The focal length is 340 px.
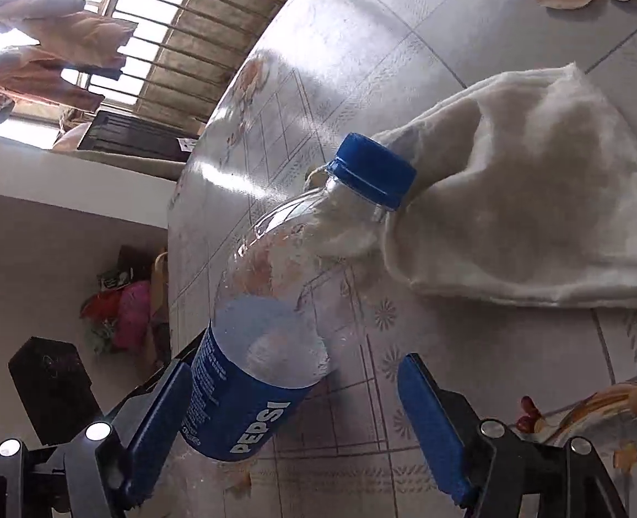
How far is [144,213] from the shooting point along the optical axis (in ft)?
4.010

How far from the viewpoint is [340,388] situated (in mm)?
160

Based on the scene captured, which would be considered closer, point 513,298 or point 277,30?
point 513,298

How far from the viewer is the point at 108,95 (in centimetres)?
196.7

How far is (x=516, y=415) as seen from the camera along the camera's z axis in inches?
3.59

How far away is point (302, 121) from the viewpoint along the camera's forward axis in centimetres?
24.0

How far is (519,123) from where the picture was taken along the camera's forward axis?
101 millimetres

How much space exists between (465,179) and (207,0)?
2357 millimetres

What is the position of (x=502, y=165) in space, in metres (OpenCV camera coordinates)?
(0.066, -0.034, 0.105)

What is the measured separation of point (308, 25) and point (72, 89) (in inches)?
71.39

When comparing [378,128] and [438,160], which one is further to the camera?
[378,128]

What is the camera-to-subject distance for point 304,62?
10.14 inches

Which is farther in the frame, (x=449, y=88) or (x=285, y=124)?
(x=285, y=124)

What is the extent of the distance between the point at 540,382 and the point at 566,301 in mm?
27

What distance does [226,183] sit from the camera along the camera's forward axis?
34.3 cm

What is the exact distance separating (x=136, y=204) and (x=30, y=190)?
0.459 meters

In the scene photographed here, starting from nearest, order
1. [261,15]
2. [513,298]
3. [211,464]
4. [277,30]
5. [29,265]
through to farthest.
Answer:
[513,298], [211,464], [277,30], [29,265], [261,15]

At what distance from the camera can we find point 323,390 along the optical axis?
17.0 cm

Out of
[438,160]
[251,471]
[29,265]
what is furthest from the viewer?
[29,265]

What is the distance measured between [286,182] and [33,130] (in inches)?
113.62

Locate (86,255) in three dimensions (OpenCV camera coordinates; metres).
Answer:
(-0.969, -0.027, 1.182)

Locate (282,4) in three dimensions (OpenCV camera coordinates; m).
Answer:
(-0.198, -1.685, 1.764)
